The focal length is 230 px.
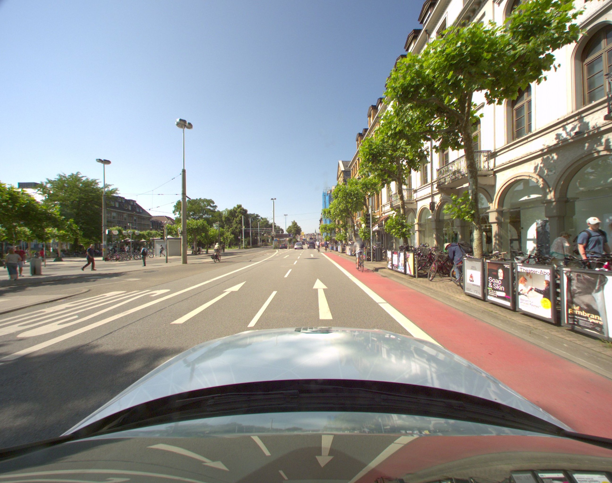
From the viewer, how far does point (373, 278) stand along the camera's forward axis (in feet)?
31.8

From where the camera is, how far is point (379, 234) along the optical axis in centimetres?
2857

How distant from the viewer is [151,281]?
10.3 metres

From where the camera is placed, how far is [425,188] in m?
16.7

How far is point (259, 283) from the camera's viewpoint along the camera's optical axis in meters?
8.91

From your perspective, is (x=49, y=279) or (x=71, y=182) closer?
(x=49, y=279)

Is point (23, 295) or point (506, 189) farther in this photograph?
point (506, 189)

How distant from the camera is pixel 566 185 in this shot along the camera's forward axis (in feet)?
25.8

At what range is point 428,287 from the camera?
6971mm

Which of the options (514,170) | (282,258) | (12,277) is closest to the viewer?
(514,170)

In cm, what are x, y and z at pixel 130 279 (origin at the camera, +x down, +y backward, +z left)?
(194, -1156, 907)

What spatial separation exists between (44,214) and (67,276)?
3.54 meters

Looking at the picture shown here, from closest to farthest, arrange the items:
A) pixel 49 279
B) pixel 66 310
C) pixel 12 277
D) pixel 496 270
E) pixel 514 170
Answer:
1. pixel 496 270
2. pixel 66 310
3. pixel 514 170
4. pixel 49 279
5. pixel 12 277

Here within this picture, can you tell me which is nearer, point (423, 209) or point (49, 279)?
point (49, 279)

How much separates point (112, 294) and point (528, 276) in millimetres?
11221

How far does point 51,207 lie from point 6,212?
1551 millimetres

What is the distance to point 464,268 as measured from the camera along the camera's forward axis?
5.91 metres

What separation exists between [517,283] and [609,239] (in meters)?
6.54

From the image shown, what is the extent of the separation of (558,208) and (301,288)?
9233 millimetres

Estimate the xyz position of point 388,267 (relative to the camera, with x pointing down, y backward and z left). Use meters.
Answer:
(1.38, -11.63, -4.00)

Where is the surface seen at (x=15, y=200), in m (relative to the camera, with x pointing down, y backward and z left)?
(-2.03, -11.76, 15.12)

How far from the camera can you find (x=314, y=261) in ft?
60.2

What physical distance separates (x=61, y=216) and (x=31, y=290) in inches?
229
